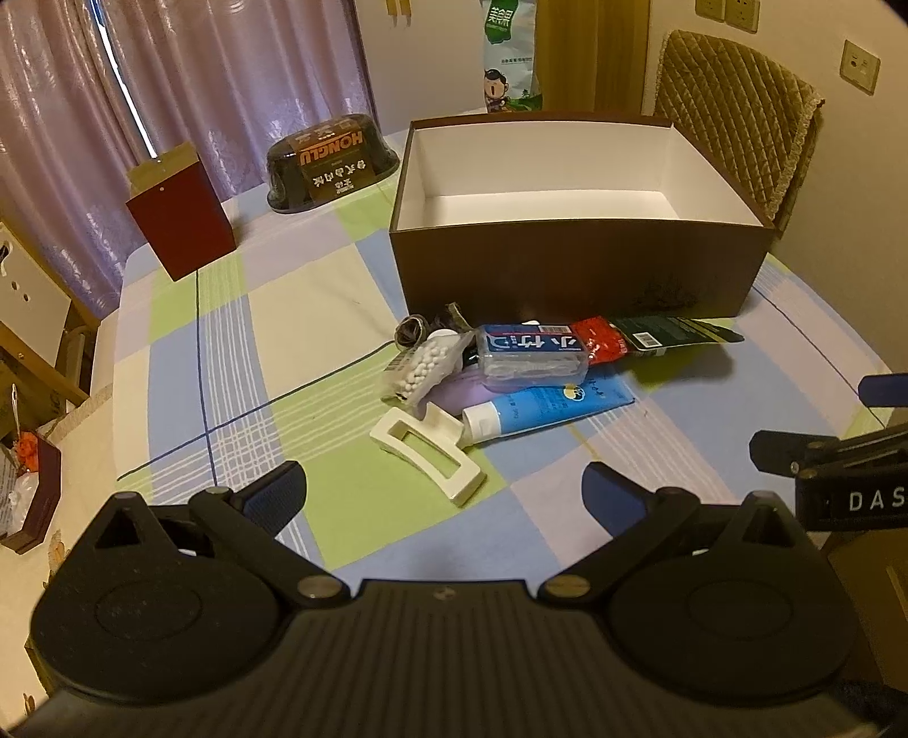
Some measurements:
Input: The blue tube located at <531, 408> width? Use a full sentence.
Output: A grasp on the blue tube located at <531, 408> requires a jaw opening of about 1.2 in.
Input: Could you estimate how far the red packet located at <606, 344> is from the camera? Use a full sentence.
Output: The estimated depth of the red packet located at <606, 344> from the camera is 13.1 in.
